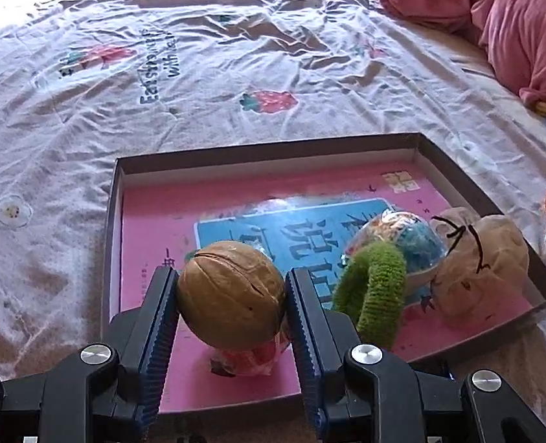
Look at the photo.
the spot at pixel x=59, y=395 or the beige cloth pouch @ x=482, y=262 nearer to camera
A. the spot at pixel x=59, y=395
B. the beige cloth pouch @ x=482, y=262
A
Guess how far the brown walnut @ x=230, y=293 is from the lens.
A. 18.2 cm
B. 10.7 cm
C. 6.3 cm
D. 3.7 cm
B
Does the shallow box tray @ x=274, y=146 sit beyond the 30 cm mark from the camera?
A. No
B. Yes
B
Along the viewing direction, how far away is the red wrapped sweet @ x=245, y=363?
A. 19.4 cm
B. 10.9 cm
A
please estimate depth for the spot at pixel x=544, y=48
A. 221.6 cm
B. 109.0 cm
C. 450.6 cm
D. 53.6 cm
D
